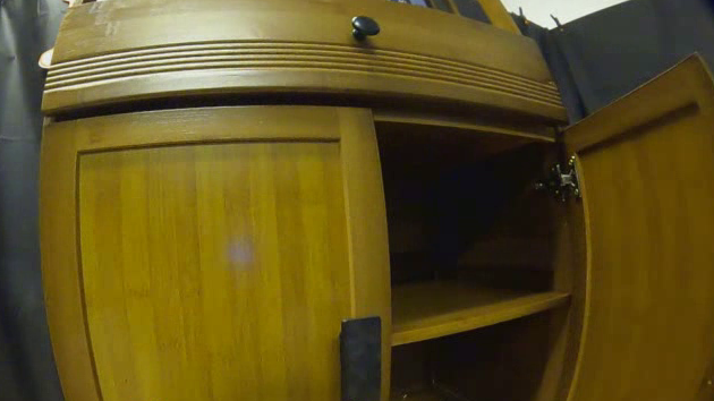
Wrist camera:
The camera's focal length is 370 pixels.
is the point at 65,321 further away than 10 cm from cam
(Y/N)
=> Y.
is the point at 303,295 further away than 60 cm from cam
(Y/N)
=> N.
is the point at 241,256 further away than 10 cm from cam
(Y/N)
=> Y.
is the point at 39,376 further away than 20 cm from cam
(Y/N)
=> Y.
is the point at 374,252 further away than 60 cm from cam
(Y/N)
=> N.
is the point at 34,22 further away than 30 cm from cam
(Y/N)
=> Y.
